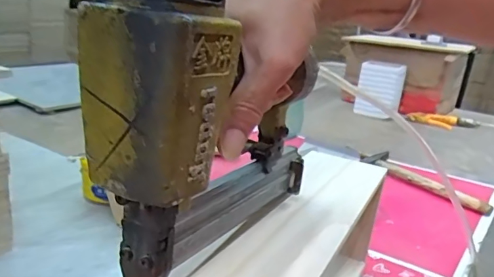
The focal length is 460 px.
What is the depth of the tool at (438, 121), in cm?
133.1
